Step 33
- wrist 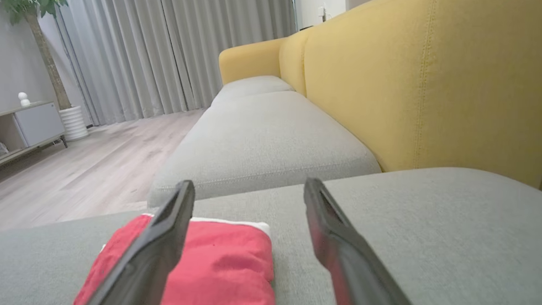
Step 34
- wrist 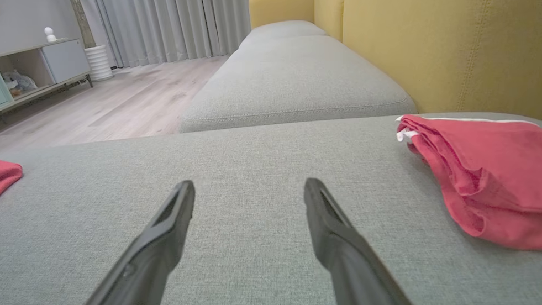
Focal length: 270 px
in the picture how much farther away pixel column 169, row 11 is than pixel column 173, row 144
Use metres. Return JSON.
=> {"answer_m": 2.937}
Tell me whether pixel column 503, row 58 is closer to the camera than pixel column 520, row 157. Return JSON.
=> {"answer": false}
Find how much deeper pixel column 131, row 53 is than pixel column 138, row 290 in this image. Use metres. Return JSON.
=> {"answer_m": 3.493}
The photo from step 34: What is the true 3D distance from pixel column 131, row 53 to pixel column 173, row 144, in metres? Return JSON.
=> {"answer_m": 3.825}
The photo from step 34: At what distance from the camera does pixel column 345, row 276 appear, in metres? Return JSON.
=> {"answer_m": 0.074}
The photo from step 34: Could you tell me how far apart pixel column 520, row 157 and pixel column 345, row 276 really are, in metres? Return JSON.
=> {"answer_m": 0.240}
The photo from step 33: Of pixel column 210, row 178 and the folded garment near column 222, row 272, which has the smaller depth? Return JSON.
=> {"answer": "folded garment near column 222, row 272"}
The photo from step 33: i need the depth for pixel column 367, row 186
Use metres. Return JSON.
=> {"answer_m": 0.429}
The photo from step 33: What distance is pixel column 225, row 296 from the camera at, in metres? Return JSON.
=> {"answer_m": 0.195}
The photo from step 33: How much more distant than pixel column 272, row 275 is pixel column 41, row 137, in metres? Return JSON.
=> {"answer_m": 2.068}
